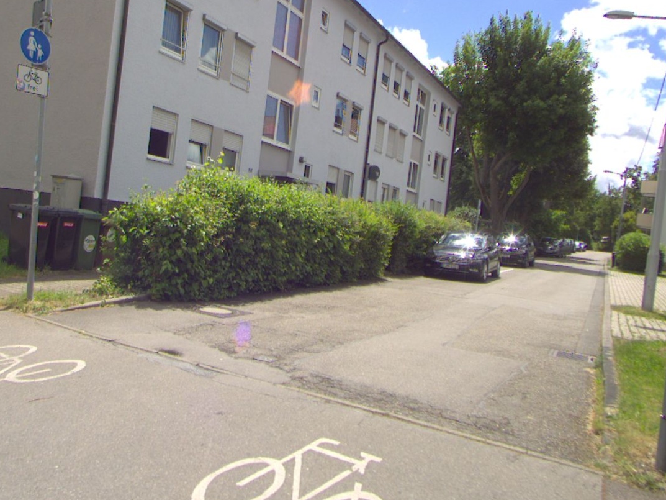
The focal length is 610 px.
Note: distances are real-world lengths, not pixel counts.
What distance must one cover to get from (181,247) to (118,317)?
5.68 ft

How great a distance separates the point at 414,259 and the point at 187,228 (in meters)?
12.9

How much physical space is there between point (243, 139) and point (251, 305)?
895cm

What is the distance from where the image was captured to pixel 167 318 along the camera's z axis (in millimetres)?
7426

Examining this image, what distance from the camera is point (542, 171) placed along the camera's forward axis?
164 feet

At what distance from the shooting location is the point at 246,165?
1779 cm

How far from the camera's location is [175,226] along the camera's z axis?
8.52 metres

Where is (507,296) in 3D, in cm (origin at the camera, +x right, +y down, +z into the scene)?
(426, 109, 1603)

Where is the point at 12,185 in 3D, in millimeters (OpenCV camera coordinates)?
(-7636, -1471, 13713)

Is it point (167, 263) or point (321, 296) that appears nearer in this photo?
point (167, 263)

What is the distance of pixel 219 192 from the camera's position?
1019cm

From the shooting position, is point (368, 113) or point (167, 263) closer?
point (167, 263)

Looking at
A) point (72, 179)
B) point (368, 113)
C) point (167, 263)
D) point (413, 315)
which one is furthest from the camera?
point (368, 113)

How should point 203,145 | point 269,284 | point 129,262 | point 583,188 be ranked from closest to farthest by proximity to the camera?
point 129,262 → point 269,284 → point 203,145 → point 583,188

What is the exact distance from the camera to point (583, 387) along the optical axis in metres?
6.75

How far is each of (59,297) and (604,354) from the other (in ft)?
23.4

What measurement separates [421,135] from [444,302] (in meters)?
21.7

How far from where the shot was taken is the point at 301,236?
39.4 feet

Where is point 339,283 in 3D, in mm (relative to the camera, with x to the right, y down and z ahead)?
(106, 745, 14309)

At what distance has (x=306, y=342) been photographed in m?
7.11

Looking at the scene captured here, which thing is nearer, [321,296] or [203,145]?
[321,296]

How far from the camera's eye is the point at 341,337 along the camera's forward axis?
7688 mm

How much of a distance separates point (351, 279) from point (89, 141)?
6.89 m
